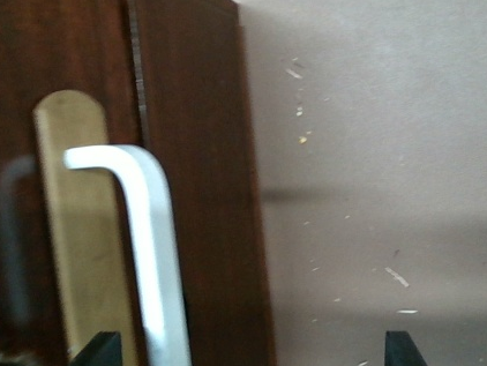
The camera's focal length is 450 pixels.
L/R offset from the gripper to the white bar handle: 0.034 meters left
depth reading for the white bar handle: 0.143 meters
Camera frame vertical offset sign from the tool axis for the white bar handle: up
